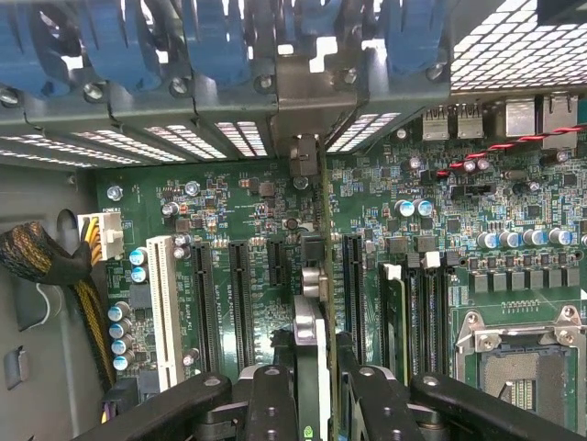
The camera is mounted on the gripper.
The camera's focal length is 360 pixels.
(1) Say which is more distant from the camera: the spot at [43, 53] or the green motherboard at pixel [229, 210].
Solution: green motherboard at pixel [229, 210]
(2) From where this photo was taken, how far away is the square CPU socket at pixel [524, 355]? I need it in cm. Round it. Number only.
Solution: 20
(3) Compute the depth of the spot at [268, 258] in camera coordinates. I need it in cm. Round it. Number only.
Solution: 20
(4) Where along the depth axis is the spot at [197, 210], counting from the camera? I need it in cm. Round it. Number only.
Solution: 20
(5) Is distance camera to the spot at [226, 277] smaller than 9 cm?
Solution: No.
